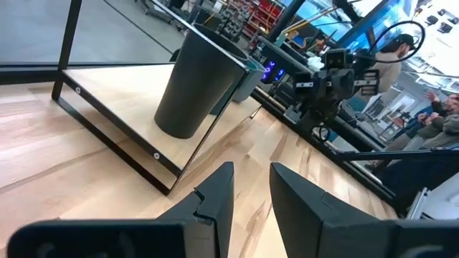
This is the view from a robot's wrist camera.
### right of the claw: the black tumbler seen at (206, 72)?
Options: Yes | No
No

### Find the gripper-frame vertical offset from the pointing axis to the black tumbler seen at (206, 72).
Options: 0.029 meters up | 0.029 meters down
0.029 meters up

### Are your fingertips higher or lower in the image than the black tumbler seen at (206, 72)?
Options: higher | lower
lower

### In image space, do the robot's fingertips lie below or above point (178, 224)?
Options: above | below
above

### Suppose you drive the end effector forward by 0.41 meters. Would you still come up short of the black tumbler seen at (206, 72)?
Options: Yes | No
No

